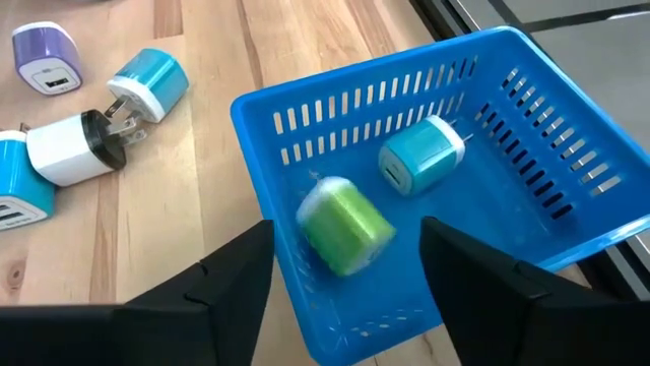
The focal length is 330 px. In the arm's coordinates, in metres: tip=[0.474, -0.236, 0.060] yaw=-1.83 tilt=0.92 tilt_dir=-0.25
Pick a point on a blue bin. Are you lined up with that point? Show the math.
Blue bin: pixel (569, 193)
Spot straight below the gripper: (349, 277)
Offset right in the picture ≈ 0.108 m
Offset up in the picture ≈ 0.038 m
Picture right, in the arm's axes = (cos(yaw), sin(yaw)) = (cos(-1.83), sin(-1.83)) = (-0.256, -0.967)
Picture up, in the arm's axes = (-sin(yaw), cos(yaw)) = (0.967, -0.256)
Move = offset right * picture right + offset up * picture up = 0.108 * (-0.256, -0.967) + 0.038 * (0.967, -0.256) = (0.009, -0.114) m
Goal = tip + move = (0.474, -0.236) + (0.009, -0.114) = (0.483, -0.350) m
Length of the move = sqrt(0.009^2 + (-0.114)^2) = 0.114 m
Lined up (within 0.02 m)? 0.114 >= 0.02, so no
